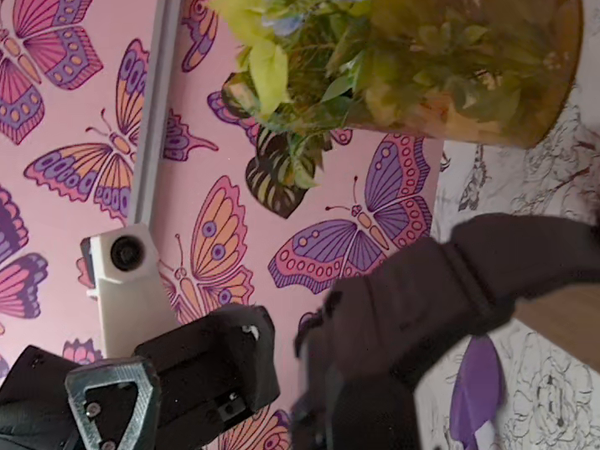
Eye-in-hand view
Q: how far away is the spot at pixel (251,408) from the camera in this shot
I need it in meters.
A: About 0.37 meters
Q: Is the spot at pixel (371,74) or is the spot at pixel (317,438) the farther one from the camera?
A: The spot at pixel (371,74)
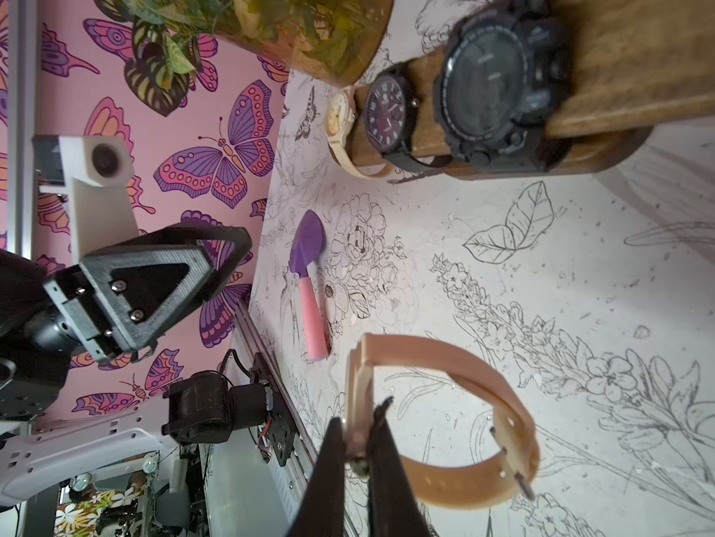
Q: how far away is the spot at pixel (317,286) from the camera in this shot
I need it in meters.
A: About 0.43 meters
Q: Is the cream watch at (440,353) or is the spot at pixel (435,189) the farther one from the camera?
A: The spot at pixel (435,189)
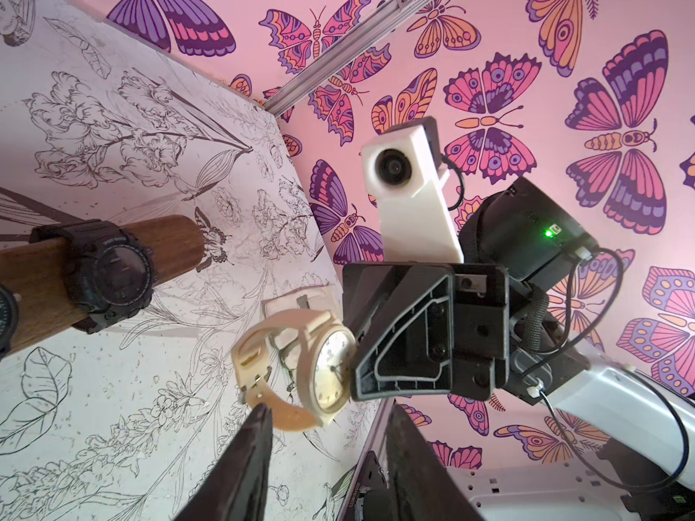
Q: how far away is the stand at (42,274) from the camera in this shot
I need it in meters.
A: About 0.15 meters
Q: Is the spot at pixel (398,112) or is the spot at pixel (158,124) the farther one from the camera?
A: The spot at pixel (398,112)
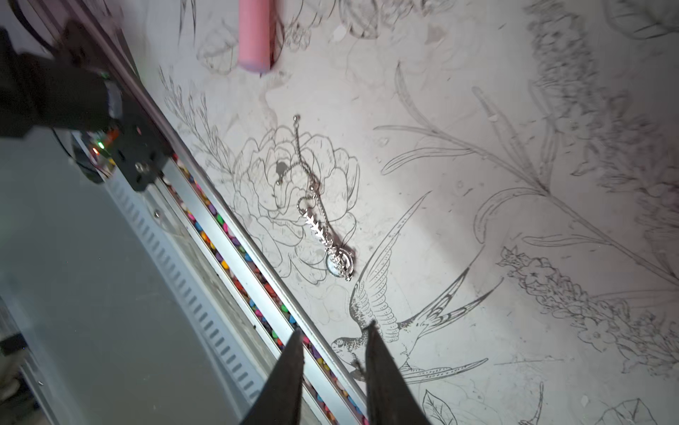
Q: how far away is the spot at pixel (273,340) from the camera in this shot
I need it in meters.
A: About 0.26 meters
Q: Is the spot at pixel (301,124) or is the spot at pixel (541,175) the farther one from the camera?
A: The spot at pixel (301,124)
